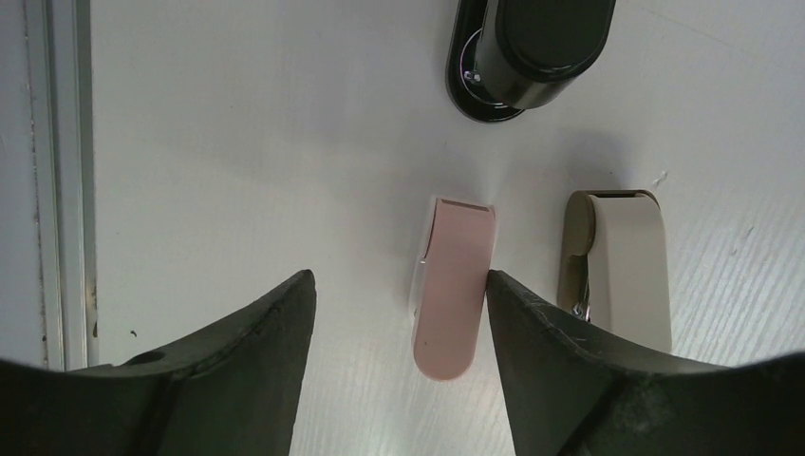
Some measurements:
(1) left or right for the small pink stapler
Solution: right
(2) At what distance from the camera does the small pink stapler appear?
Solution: 14.8cm
